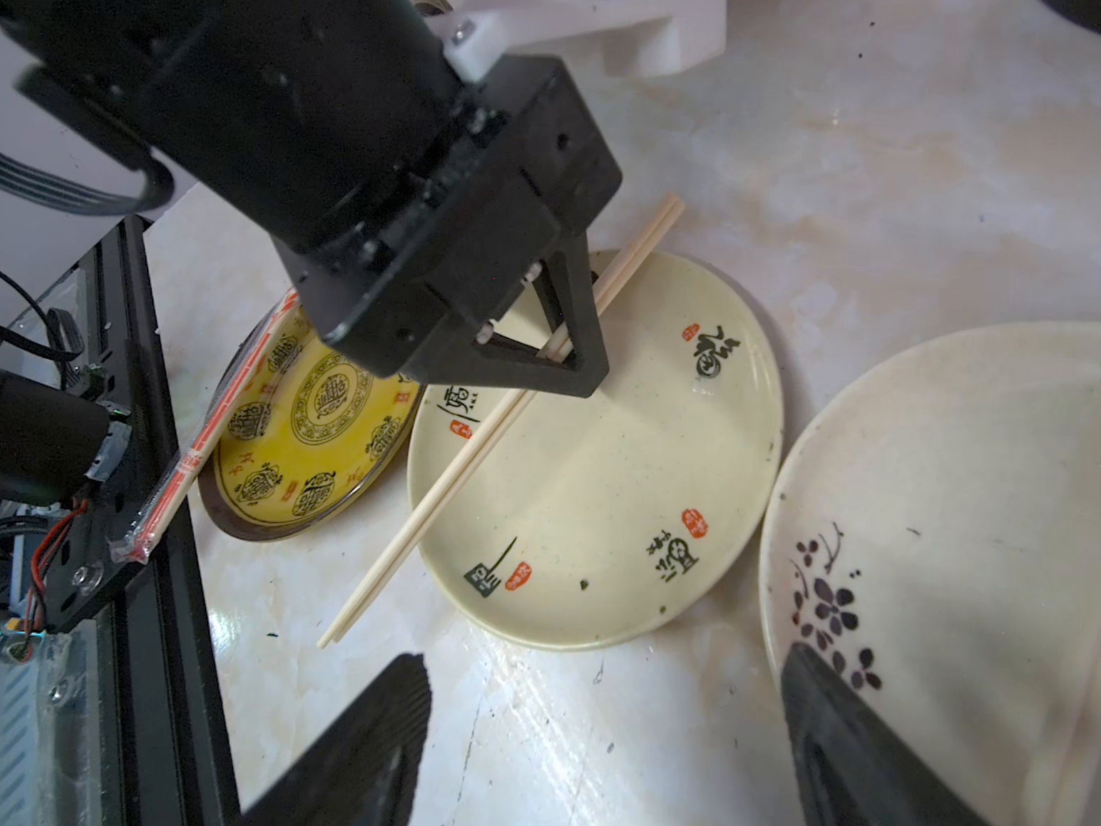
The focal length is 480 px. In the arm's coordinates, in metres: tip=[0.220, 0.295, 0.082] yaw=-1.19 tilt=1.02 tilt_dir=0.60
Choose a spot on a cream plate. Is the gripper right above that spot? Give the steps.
Cream plate: pixel (607, 511)
Where the gripper would land: (679, 687)
Gap right in the picture ≈ -0.022 m
Gap up in the picture ≈ 0.054 m
Picture right, in the arm's axes = (cos(yaw), sin(yaw)) = (cos(-1.19), sin(-1.19)) = (0.372, -0.928)
Picture up, in the arm's axes = (-sin(yaw), cos(yaw)) = (0.928, 0.372)
Move = gap right × picture right + gap up × picture up = -0.022 × (0.372, -0.928) + 0.054 × (0.928, 0.372) = (0.042, 0.041) m
Goal = tip + move = (0.220, 0.295) + (0.042, 0.041) = (0.262, 0.336) m
Length of the move = √(0.042² + 0.041²) = 0.059 m
Lined up (within 0.02 m)? 0.059 ≥ 0.02, so no
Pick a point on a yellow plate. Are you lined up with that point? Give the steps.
Yellow plate: pixel (317, 431)
Where the gripper would land: (679, 687)
Gap right in the picture ≈ -0.185 m
Gap up in the picture ≈ 0.111 m
Picture right, in the arm's axes = (cos(yaw), sin(yaw)) = (cos(-1.19), sin(-1.19)) = (0.372, -0.928)
Picture up, in the arm's axes = (-sin(yaw), cos(yaw)) = (0.928, 0.372)
Move = gap right × picture right + gap up × picture up = -0.185 × (0.372, -0.928) + 0.111 × (0.928, 0.372) = (0.034, 0.213) m
Goal = tip + move = (0.220, 0.295) + (0.034, 0.213) = (0.254, 0.508) m
Length of the move = √(0.034² + 0.213²) = 0.216 m
Lined up (within 0.02 m)? 0.216 ≥ 0.02, so no
